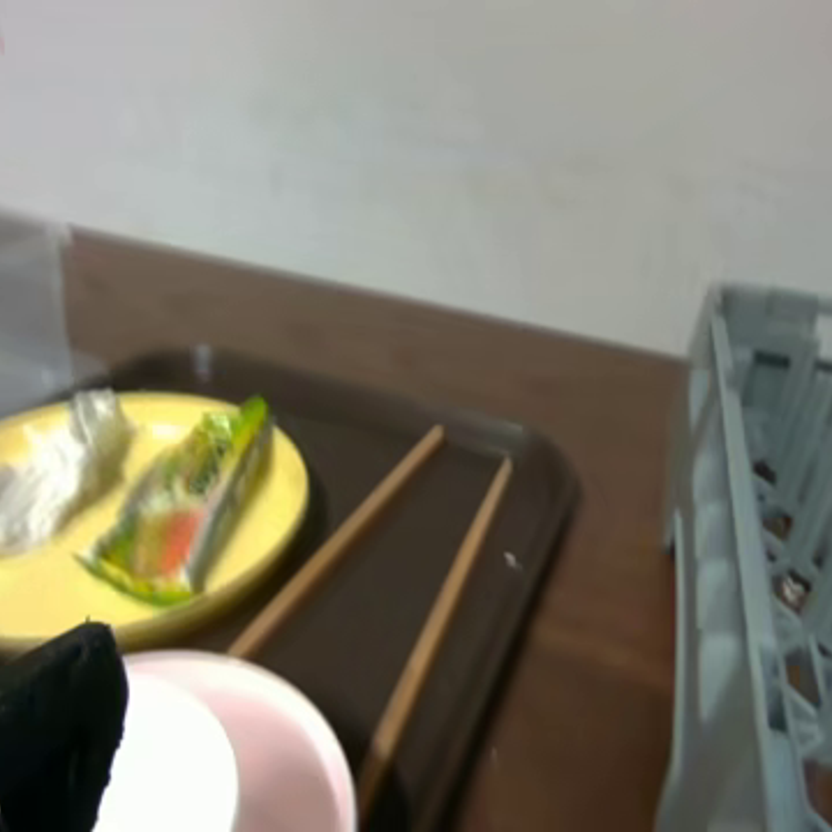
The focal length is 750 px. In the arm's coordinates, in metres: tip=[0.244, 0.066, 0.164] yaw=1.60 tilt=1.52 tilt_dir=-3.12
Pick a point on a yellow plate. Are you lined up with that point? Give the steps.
Yellow plate: pixel (1, 602)
Spot straight below the gripper: below the picture
Error right in the picture ≈ -0.190 m
Error up in the picture ≈ 0.170 m
Picture right, in the arm's axes = (cos(yaw), sin(yaw)) = (cos(1.60), sin(1.60)) = (-0.029, 1.000)
Picture up, in the arm's axes = (-sin(yaw), cos(yaw)) = (-1.000, -0.029)
Move = error right * picture right + error up * picture up = -0.190 * (-0.029, 1.000) + 0.170 * (-1.000, -0.029) = (-0.164, -0.195) m
Target = tip + move = (0.244, 0.066) + (-0.164, -0.195) = (0.080, -0.129) m
Length of the move = sqrt((-0.164)^2 + (-0.195)^2) = 0.255 m
Lined up (within 0.02 m)? 0.255 >= 0.02, so no
